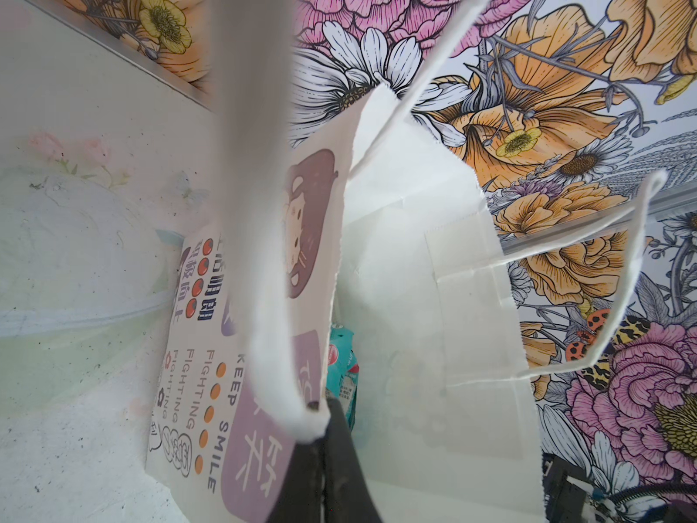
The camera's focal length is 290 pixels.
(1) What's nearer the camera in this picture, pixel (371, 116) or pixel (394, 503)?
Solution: pixel (371, 116)
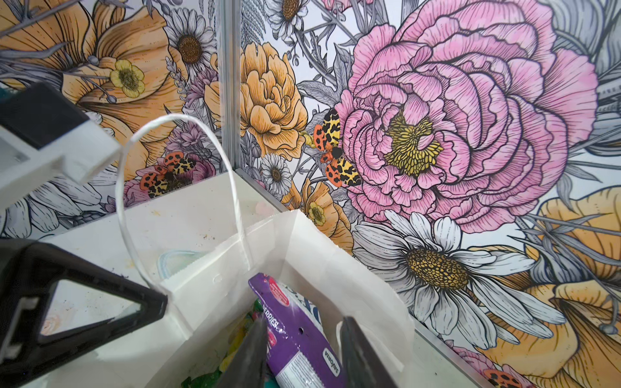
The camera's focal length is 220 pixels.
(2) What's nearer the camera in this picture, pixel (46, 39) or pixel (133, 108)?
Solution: pixel (46, 39)
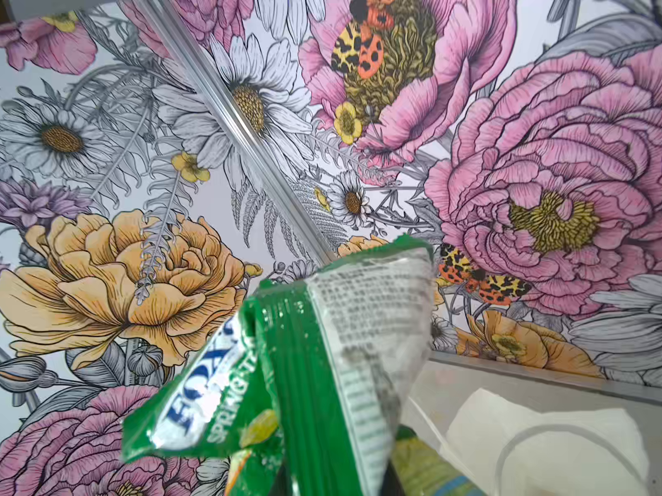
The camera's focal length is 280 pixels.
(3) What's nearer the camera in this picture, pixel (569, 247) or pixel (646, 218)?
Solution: pixel (646, 218)
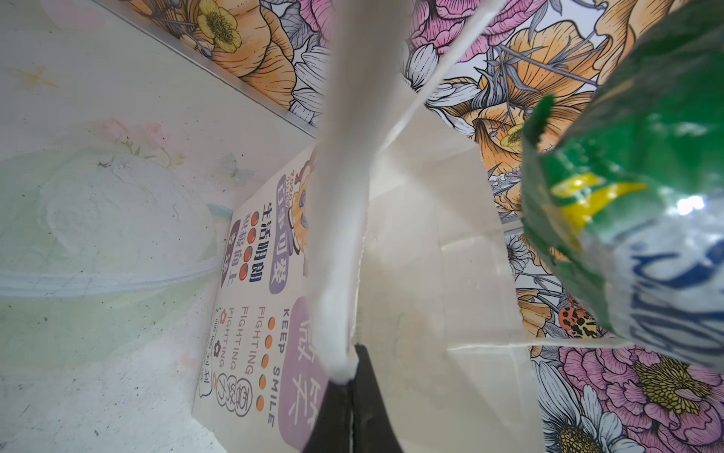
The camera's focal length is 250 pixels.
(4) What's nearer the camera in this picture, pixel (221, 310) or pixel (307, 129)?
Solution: pixel (221, 310)
